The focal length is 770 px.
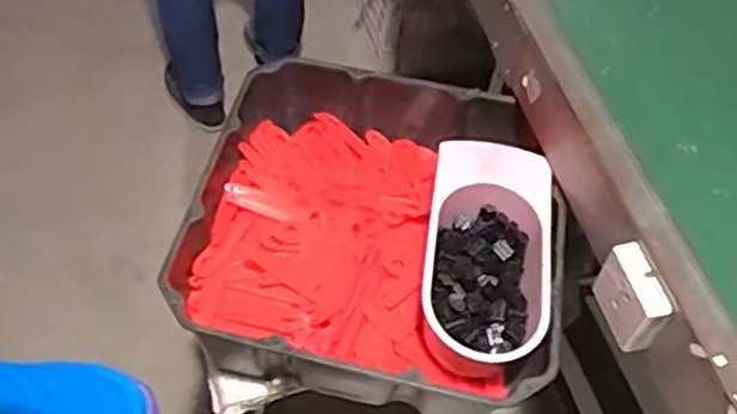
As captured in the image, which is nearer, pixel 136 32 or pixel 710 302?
pixel 710 302

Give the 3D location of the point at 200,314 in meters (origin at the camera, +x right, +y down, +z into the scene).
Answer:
(-0.197, 0.126, 0.904)

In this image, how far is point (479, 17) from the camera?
1781mm

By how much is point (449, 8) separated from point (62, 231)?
1030mm

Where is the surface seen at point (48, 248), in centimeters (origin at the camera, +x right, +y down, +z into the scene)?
(-73.2, 9.4, 176.3)

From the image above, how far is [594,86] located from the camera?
0.908m

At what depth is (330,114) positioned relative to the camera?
1.087 meters

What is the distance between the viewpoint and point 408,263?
3.116ft

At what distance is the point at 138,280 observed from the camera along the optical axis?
1.635 meters

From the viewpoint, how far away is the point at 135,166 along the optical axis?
1799 millimetres

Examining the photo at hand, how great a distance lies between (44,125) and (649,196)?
61.20 inches

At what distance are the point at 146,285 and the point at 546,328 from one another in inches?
40.47

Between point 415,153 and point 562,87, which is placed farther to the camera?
point 415,153

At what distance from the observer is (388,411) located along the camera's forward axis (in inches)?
57.94

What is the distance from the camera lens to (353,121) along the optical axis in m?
1.089

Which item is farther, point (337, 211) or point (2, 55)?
point (2, 55)

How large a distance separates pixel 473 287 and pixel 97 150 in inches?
49.13

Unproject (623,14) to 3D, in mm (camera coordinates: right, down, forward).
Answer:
(345, -259, 1040)

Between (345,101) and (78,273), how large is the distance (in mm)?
946

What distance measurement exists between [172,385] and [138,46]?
2.845 ft

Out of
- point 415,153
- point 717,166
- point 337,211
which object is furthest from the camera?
point 415,153

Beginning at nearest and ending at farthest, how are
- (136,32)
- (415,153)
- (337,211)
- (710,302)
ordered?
(710,302) < (337,211) < (415,153) < (136,32)

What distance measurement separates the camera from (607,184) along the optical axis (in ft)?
2.815
